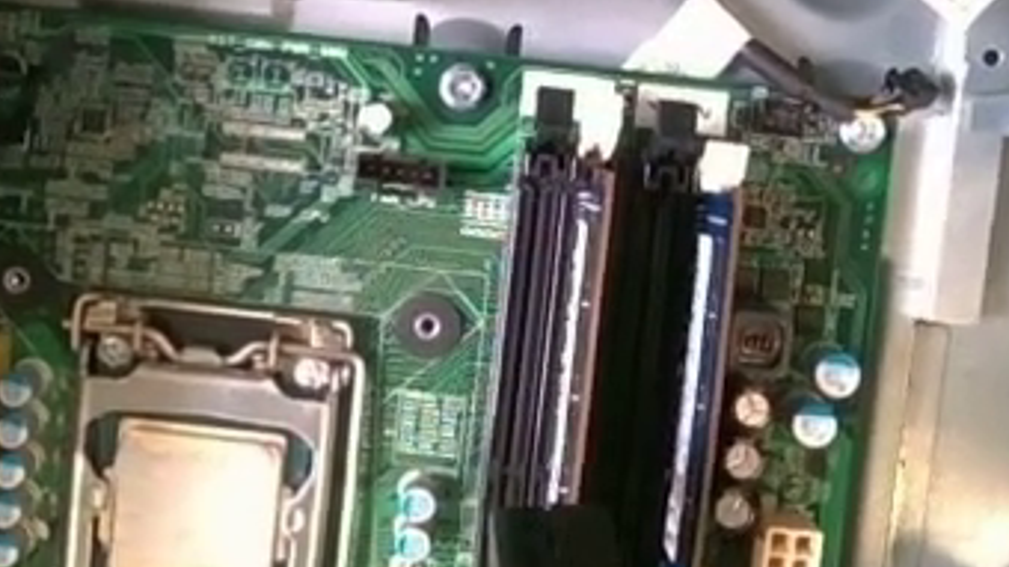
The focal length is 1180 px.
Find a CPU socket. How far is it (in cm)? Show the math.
Position in the image: (221, 414)
Endpoints: (73, 480), (355, 489)
Size in pixels = √((355 − 73)² + (489 − 480)²) = 282 px
Real size ≈ 5.1 cm
Depth = focal length × real size / size in pixels = 1180 × 5.1 / 282 = 21.3 cm
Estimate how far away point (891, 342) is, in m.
0.22
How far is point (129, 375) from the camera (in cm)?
21.1
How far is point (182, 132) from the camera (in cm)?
21.2
